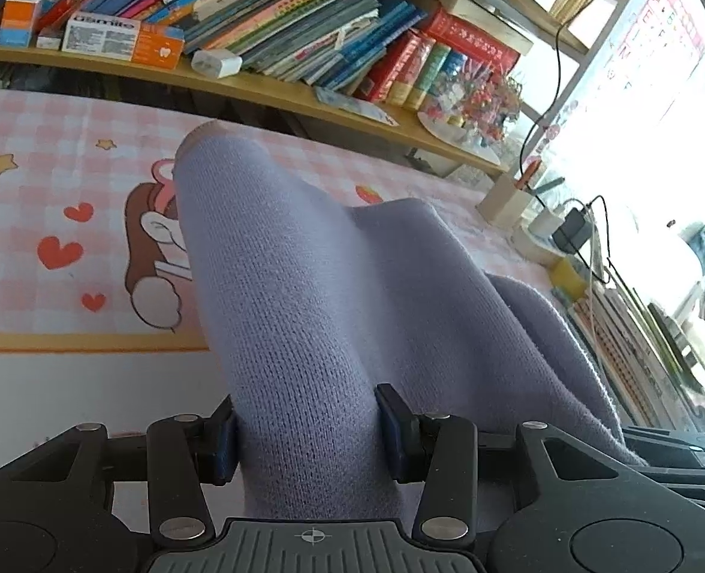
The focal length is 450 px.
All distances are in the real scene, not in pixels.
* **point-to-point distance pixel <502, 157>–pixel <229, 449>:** 827 mm
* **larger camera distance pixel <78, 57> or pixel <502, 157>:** pixel <502, 157>
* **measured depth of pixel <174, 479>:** 69 mm
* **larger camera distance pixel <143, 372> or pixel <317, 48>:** pixel <317, 48>
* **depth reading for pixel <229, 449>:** 98 mm
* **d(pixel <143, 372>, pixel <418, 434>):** 194 mm
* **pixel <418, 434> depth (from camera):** 106 mm
